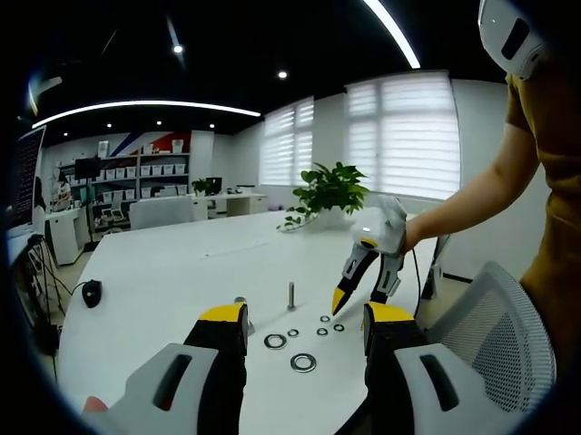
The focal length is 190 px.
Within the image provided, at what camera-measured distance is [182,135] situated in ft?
14.39

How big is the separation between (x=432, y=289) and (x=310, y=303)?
0.86 metres

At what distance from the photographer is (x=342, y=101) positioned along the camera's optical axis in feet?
8.37

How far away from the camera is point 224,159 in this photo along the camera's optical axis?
5359 mm

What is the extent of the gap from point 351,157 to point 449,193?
1465 millimetres

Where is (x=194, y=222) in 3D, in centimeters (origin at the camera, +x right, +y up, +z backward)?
(-64.7, -0.2, -106.5)

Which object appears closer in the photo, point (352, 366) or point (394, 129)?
point (352, 366)

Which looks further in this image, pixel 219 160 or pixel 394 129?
pixel 219 160

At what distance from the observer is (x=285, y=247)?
0.71 metres

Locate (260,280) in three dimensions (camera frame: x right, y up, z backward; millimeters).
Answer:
(-97, -145, -454)

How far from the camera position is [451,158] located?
159.4 centimetres

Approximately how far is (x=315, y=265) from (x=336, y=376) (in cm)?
38.3

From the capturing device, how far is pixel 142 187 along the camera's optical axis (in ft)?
12.23

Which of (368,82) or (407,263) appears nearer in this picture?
(407,263)

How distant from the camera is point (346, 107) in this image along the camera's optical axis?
252.8 cm

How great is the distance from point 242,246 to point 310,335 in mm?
497

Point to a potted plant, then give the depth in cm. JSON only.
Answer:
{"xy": [333, 189], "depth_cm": 96.1}

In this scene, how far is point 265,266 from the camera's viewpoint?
1.761 ft
